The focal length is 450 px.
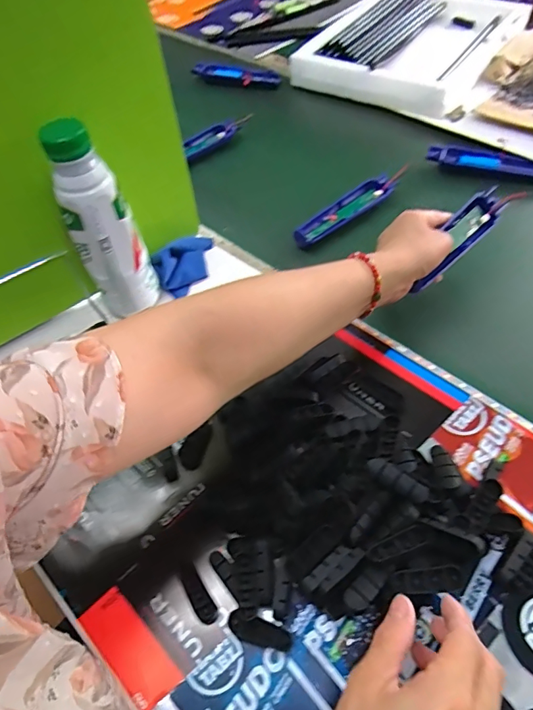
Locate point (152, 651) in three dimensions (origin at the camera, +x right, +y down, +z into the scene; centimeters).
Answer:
(-8.3, 21.5, 31.5)

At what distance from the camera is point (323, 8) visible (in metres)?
1.073

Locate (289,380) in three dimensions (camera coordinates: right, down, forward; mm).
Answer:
(22, 26, 438)

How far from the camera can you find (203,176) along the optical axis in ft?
2.440

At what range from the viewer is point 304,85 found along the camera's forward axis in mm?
827

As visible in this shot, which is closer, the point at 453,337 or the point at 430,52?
the point at 453,337

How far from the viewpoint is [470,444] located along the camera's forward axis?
0.399 meters

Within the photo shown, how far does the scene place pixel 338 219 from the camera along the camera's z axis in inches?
24.10

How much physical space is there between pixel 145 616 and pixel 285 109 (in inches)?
32.39

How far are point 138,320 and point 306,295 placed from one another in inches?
5.18

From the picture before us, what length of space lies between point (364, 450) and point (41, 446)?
0.252 metres

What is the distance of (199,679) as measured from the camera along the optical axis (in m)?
0.301

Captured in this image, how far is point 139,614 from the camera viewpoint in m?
0.332

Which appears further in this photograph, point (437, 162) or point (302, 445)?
point (437, 162)

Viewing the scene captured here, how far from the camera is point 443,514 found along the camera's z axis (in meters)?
0.340

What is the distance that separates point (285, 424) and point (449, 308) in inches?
10.71

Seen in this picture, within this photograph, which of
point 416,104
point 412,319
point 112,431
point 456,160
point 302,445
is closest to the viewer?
point 112,431

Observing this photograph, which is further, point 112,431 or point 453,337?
point 453,337

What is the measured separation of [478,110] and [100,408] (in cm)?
77.2

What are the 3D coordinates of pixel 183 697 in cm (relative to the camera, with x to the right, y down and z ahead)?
(-5.7, 23.3, 29.4)

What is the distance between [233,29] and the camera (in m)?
1.072

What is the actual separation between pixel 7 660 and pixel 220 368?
0.194 m

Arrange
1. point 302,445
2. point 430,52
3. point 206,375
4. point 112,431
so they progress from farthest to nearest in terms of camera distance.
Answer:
point 430,52
point 302,445
point 206,375
point 112,431
